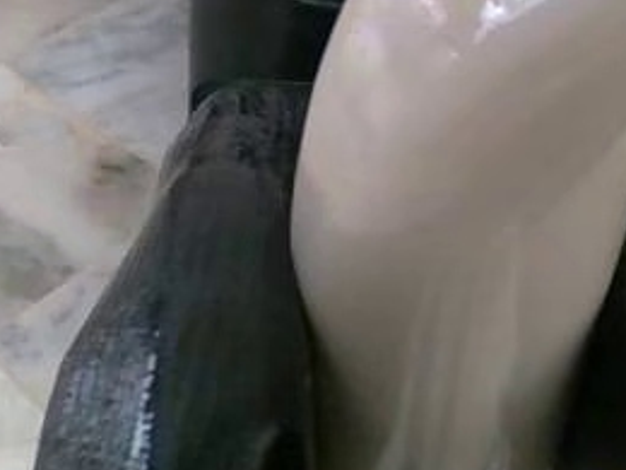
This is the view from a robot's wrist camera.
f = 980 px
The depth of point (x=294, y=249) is 2.6 in.
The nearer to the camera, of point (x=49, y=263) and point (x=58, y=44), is point (x=49, y=263).
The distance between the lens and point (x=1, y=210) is 39.9 in.
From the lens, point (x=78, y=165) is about 42.2 in away.
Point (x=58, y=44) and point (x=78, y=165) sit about 8.3 in from each other.
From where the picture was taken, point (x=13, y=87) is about 44.5 in away.
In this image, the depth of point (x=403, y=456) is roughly 2.9 in.
